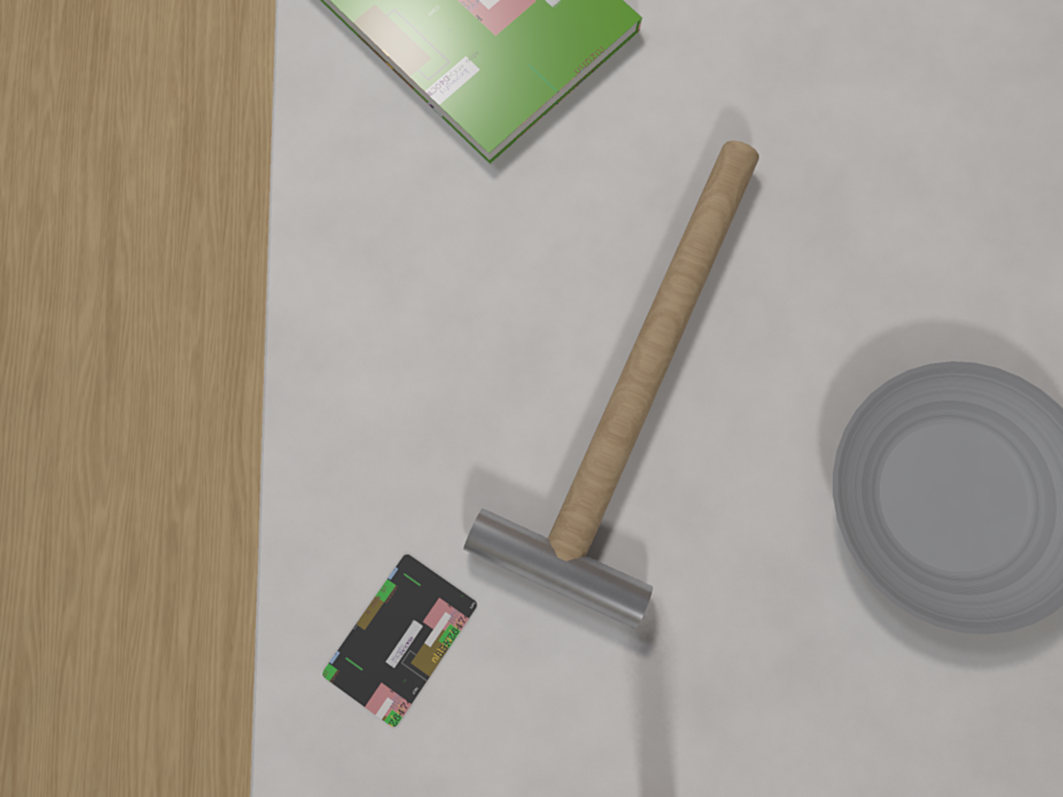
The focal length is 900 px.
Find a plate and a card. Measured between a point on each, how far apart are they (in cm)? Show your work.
Plate: pixel (957, 496), depth ≈ 54.6 cm
Card: pixel (399, 640), depth ≈ 53.0 cm
Offset in the image plane ≈ 34.7 cm
Depth offset = 54.6 - 53.0 = 1.6 cm
Distance = √(offset in the image plane² + depth offset²) = √(34.7² + 1.6²) = 34.7 cm
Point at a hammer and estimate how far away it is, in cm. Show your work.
Position in the image: (622, 421)
Edges: (549, 589), (753, 149)
Size in the image = √((753 - 549)² + (589 - 149)²) = 485 px
Physical size ≈ 30.4 cm
Distance = focal length × physical size / size in the image = 900 × 30.4 / 485 = 56.4 cm
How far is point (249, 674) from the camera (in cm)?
122.6
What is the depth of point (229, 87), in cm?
140.5
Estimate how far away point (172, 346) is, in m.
1.319
